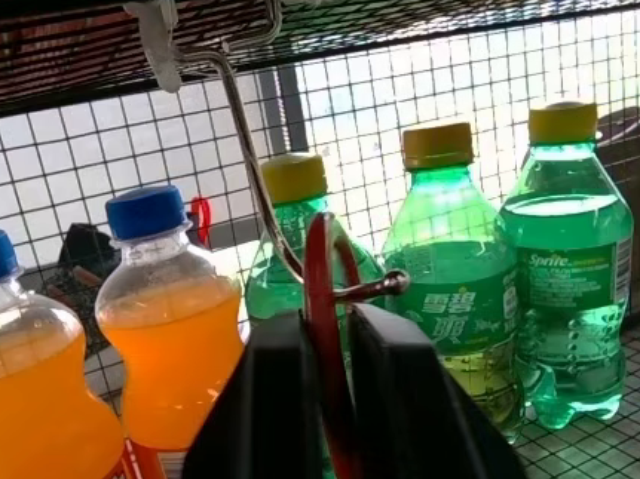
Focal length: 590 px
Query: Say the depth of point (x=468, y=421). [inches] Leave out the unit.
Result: 2.6
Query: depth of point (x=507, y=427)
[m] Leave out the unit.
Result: 0.281
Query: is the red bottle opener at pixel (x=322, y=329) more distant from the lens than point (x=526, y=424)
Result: no
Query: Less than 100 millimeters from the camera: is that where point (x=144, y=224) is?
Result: no
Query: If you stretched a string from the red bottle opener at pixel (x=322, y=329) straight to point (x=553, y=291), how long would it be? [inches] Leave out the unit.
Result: 8.7
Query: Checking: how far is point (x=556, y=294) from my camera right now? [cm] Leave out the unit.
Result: 28.0
